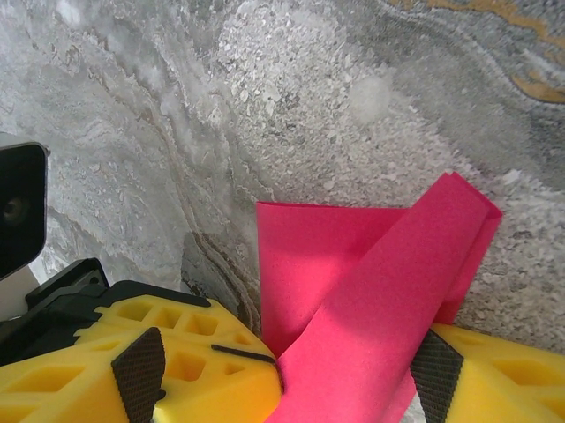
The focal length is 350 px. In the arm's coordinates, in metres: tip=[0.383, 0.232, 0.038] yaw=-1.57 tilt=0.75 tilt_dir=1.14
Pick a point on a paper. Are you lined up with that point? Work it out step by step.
Paper: pixel (357, 281)
Spot straight below the gripper: (304, 331)
Gap right in the image ≈ 0.016 m
Gap up in the image ≈ 0.018 m
Image right, in the arm's axes = (cos(yaw), sin(yaw)) = (cos(-1.57), sin(-1.57)) = (0.001, -1.000)
Image up, in the arm's axes = (-sin(yaw), cos(yaw)) = (1.000, 0.001)
Move = gap right × image right + gap up × image up = 0.016 × (0.001, -1.000) + 0.018 × (1.000, 0.001) = (0.018, -0.016) m
Goal = tip + move = (0.383, 0.232) + (0.018, -0.016) = (0.401, 0.216) m
Length of the move = √(0.018² + (-0.016)²) = 0.024 m
Lined up (within 0.02 m)? 0.024 ≥ 0.02, so no
